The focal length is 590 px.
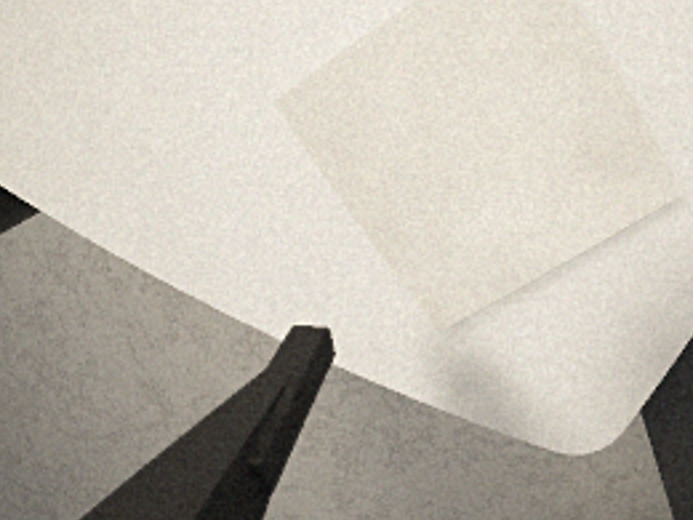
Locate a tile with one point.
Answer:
(481, 134)

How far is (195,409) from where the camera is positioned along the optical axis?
118.7 centimetres

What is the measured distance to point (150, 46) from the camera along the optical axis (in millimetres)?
171

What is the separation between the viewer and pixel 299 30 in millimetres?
158

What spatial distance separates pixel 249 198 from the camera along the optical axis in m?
0.18

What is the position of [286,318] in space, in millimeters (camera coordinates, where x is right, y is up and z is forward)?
(-20, -19, 196)

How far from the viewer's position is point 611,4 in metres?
0.13

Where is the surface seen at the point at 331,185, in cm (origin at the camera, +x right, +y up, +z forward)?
(-0.4, 2.1, 16.9)

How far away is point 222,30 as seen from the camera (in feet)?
0.54

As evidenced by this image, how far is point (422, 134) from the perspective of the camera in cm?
15.7

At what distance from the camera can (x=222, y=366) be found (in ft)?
3.67
